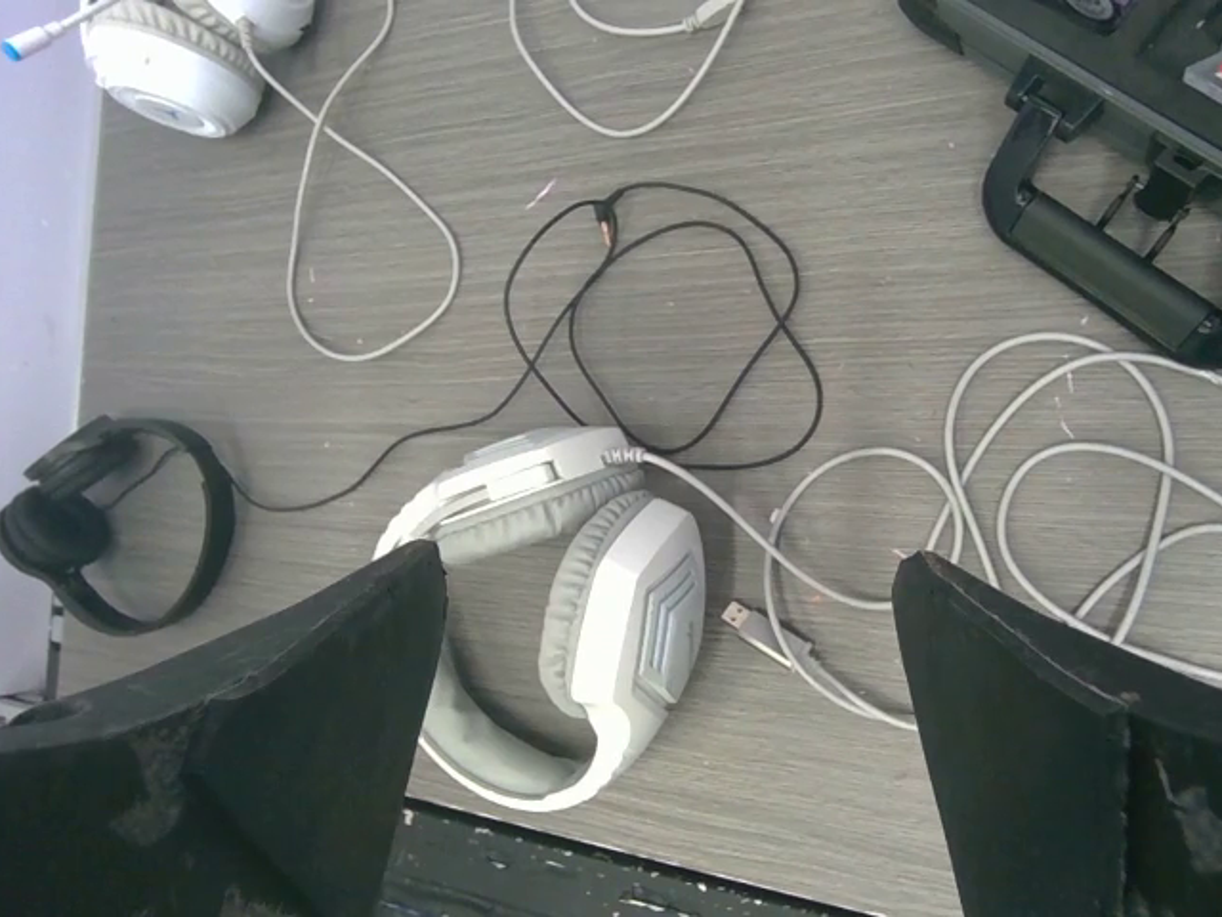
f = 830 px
If the black headset seen at (48, 530) were slid straight toward the white headset seen at (533, 491), would it move right or left across the image?
right
Which side edge of the image is the white headset seen at (533, 491) not nearer to than the black headset seen at (48, 530), right or left?
left
Moving straight at a fixed speed, which of the white headset seen at (533, 491) or the black headset seen at (48, 530) would take the camera more seconds to touch?
the black headset
